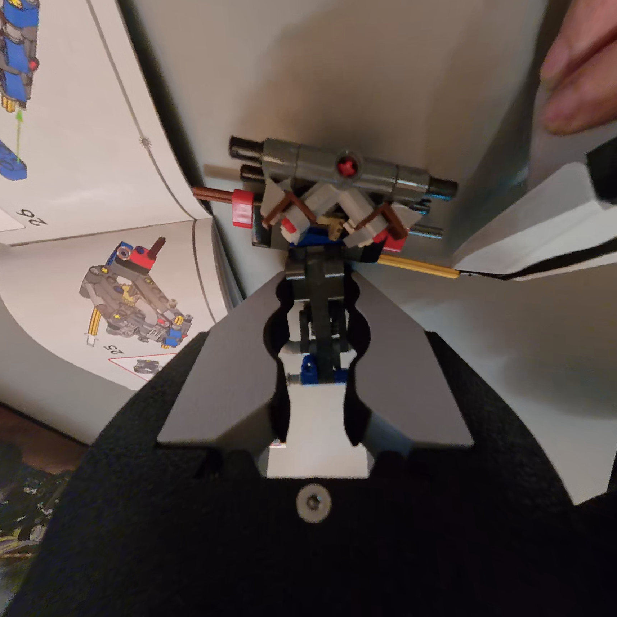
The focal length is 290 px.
Question: Could you estimate how far the point at 363,370 is from the camera, in mm?
Answer: 81 mm

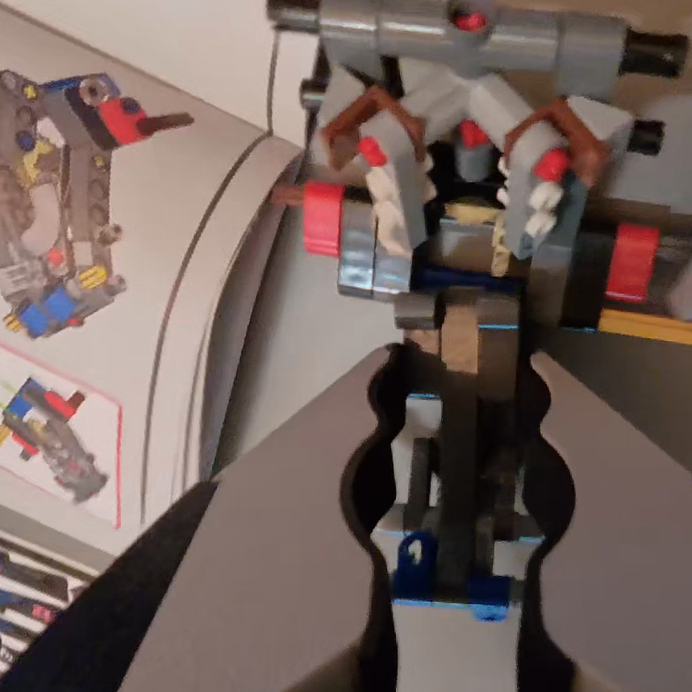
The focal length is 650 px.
Question: Could you estimate how far the point at 168,639 is from the camera, in mm?
Answer: 74 mm

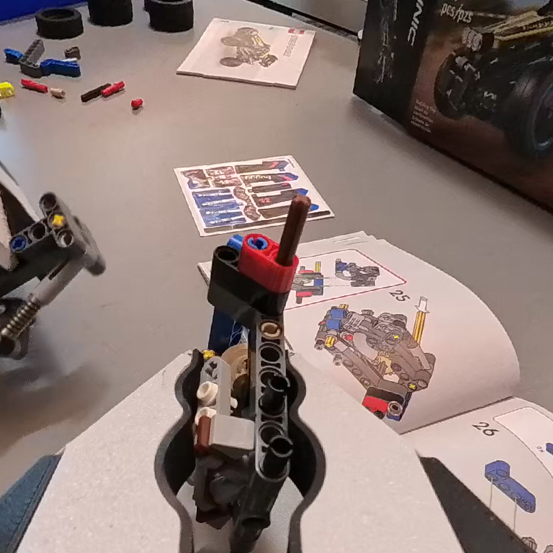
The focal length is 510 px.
Question: Could you estimate how far the point at 173,247 is from the camera, in mm?
Answer: 296 mm

